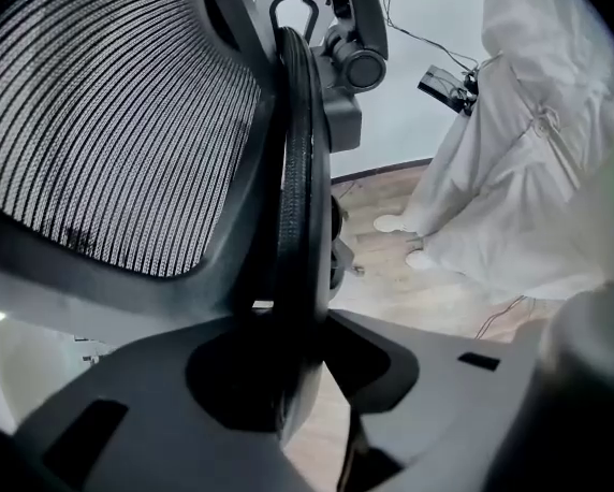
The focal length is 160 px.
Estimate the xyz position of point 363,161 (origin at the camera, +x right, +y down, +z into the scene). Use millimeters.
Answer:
(364, -534, 927)

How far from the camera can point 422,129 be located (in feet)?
2.186

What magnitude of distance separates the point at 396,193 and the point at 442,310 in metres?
0.772

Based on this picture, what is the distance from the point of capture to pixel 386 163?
36.58 inches

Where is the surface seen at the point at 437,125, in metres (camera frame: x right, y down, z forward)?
(0.737, -0.656, 0.621)

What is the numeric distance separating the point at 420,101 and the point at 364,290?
3.541 ft

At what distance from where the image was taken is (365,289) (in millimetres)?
949

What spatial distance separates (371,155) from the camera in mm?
874

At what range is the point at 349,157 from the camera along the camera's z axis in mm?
905

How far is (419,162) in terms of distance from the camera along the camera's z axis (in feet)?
2.907

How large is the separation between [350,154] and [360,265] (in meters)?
0.691

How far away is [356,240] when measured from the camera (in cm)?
101.1

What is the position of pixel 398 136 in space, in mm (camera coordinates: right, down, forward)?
(528, -610, 737)

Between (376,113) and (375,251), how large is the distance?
77.3 centimetres

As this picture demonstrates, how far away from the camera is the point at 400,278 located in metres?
0.883

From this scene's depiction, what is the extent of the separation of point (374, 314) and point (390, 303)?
0.375 feet

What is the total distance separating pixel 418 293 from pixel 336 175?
0.914 meters

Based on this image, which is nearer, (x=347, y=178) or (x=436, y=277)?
(x=436, y=277)

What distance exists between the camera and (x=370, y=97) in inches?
21.75
